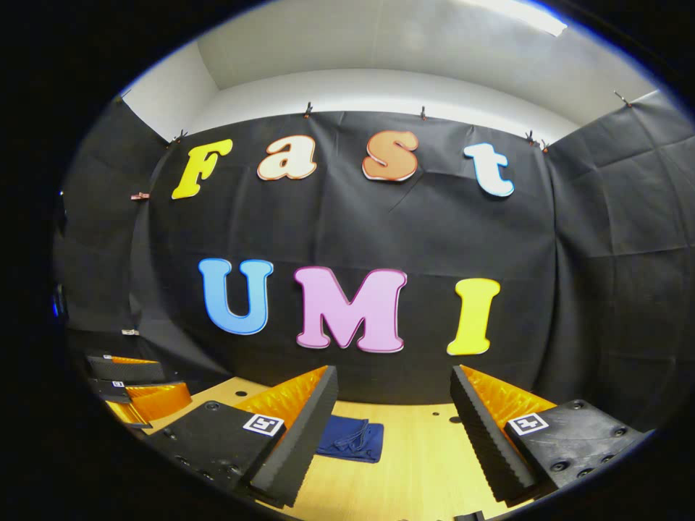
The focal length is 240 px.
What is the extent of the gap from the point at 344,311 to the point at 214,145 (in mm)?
1222

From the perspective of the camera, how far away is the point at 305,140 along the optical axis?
90.4cm

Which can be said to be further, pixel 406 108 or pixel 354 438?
pixel 406 108

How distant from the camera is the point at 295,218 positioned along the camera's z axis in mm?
840

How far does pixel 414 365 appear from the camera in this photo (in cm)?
71.4

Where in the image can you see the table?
[410, 463]

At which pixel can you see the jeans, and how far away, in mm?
(351, 438), 531 mm

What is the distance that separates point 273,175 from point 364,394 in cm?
106.8

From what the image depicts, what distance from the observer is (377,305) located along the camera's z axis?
0.74 m

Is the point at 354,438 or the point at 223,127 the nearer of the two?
the point at 354,438

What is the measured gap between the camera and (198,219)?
0.94m

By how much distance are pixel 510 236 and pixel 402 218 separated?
42.8 centimetres

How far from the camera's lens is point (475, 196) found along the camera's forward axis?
761 mm

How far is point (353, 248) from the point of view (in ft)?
2.56

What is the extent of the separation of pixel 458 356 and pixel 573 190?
946mm

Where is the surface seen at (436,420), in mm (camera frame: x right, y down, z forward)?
(286, 662, 601)

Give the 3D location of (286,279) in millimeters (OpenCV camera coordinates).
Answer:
(-221, 76, 810)

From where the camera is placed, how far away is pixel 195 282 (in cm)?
87.7
